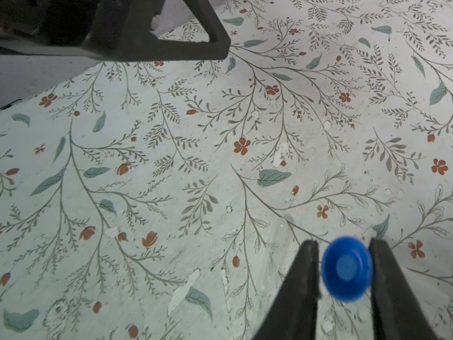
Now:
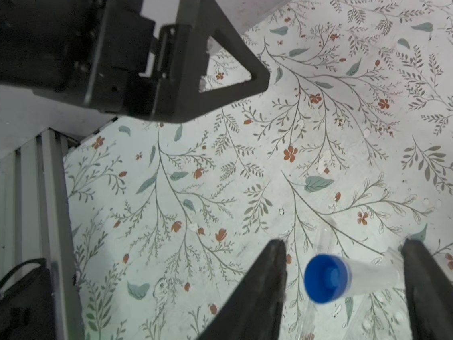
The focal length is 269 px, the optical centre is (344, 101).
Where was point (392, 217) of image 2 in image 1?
[354, 209]
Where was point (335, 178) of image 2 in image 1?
[292, 170]
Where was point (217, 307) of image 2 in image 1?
[138, 328]
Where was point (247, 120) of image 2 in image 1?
[190, 110]
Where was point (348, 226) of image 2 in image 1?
[306, 221]
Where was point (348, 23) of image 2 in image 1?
[309, 20]
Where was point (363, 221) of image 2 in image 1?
[323, 215]
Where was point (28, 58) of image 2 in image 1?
out of view
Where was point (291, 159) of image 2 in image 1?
[243, 152]
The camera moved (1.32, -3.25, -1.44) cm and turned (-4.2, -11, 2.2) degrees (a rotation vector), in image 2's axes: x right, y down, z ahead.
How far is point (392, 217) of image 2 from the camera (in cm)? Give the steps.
Same point in image 1: (354, 209)
Lens distortion: small, but non-square pixels can throw off triangulation
Estimated depth ≈ 26.3 cm
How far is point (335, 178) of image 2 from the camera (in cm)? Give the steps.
Same point in image 1: (292, 170)
Lens distortion: small, but non-square pixels can throw off triangulation
Estimated depth ≈ 29.4 cm
